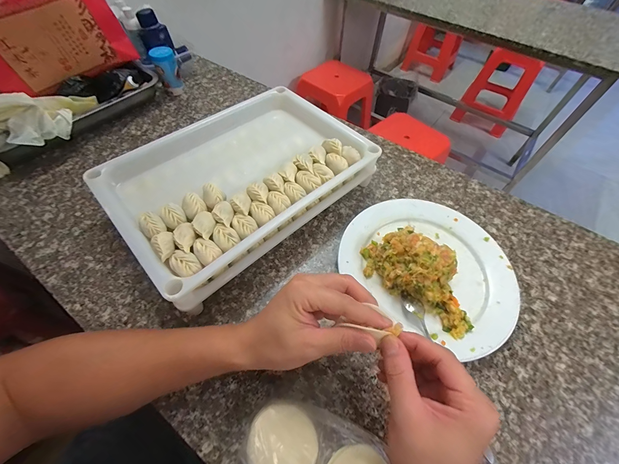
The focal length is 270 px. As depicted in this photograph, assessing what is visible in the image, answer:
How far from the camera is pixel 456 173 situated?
1.752 feet

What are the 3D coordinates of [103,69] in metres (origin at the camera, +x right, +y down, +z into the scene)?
(-0.440, -0.348, 0.575)

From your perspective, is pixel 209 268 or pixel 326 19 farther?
pixel 326 19

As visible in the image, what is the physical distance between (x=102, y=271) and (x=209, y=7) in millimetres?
1054

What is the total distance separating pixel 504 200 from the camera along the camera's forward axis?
0.50 m

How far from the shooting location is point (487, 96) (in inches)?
76.89

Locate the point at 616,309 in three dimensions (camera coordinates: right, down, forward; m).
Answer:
(0.444, 0.112, 0.389)

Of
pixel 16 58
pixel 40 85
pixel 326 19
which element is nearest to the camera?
pixel 16 58

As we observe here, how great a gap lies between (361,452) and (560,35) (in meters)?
1.43

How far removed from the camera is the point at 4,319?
1.964ft

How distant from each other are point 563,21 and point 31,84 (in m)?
1.69

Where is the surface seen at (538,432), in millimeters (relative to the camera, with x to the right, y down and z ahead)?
(259, 227, 304)

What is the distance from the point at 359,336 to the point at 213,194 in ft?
0.90

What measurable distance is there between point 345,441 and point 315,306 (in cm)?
16.4

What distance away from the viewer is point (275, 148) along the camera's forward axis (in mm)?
483

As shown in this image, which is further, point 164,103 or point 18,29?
point 164,103

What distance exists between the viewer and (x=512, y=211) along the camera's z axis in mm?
484

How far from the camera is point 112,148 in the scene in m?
0.56

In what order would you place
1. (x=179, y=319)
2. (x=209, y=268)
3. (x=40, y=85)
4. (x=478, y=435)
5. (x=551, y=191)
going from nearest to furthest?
(x=478, y=435)
(x=209, y=268)
(x=179, y=319)
(x=40, y=85)
(x=551, y=191)

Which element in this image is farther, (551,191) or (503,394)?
(551,191)

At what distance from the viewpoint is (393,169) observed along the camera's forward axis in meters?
0.54

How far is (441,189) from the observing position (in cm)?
50.9

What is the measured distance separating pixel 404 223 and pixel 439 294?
5.42 inches
